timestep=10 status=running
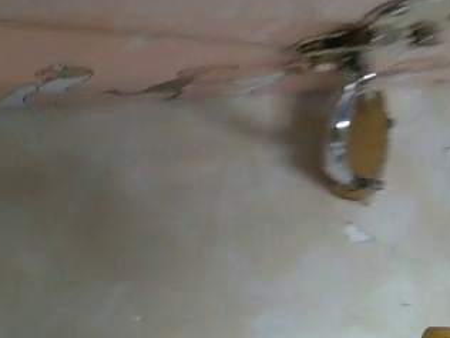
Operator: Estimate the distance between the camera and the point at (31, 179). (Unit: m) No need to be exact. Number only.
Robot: 0.13
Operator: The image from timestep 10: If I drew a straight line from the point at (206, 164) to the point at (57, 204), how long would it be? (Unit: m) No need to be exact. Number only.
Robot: 0.04
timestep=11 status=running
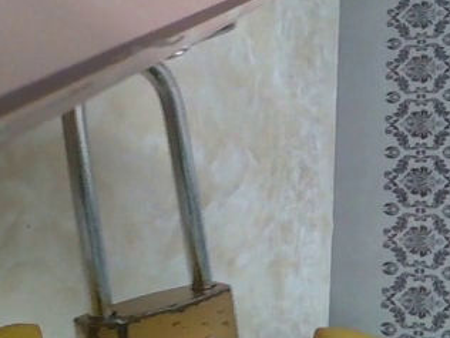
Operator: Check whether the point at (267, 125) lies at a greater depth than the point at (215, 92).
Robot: yes
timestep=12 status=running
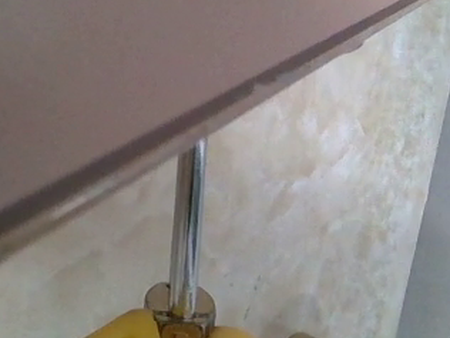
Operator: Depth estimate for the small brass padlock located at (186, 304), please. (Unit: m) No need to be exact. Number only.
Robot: 0.10
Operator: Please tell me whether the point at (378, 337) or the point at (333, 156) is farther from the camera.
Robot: point at (378, 337)
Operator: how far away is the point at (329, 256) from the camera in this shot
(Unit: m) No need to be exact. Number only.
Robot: 0.34
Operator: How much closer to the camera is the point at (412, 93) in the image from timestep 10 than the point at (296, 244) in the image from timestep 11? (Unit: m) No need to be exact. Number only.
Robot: 0.23
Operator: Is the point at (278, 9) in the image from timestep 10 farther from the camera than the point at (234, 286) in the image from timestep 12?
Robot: no
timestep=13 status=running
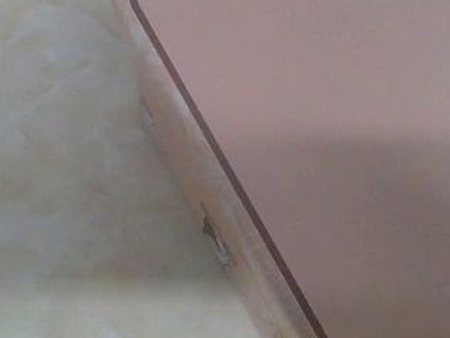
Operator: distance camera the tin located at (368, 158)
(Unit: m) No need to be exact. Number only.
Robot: 0.11
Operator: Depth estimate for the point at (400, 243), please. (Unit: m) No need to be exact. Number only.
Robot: 0.10
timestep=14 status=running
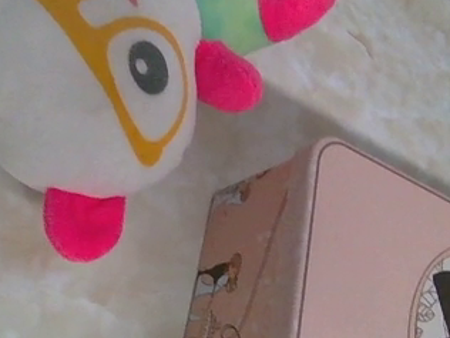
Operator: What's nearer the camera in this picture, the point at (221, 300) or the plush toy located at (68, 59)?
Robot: plush toy located at (68, 59)
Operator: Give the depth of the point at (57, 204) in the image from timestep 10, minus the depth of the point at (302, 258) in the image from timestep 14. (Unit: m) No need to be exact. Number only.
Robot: -0.09
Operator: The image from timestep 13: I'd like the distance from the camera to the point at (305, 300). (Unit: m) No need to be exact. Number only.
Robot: 0.10
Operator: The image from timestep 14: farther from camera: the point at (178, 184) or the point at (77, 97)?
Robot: point at (178, 184)
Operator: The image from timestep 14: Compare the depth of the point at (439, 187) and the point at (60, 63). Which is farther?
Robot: point at (439, 187)
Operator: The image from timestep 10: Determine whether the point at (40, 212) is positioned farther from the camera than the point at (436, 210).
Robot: no
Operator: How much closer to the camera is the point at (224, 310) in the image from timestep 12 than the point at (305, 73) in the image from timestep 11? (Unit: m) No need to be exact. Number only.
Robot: 0.21
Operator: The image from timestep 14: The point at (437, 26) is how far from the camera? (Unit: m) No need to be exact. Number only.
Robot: 0.50
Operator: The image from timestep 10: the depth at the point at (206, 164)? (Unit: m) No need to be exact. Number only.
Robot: 0.16
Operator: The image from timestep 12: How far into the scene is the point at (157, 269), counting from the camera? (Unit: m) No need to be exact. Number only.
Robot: 0.19
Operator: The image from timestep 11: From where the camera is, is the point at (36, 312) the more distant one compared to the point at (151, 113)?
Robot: no
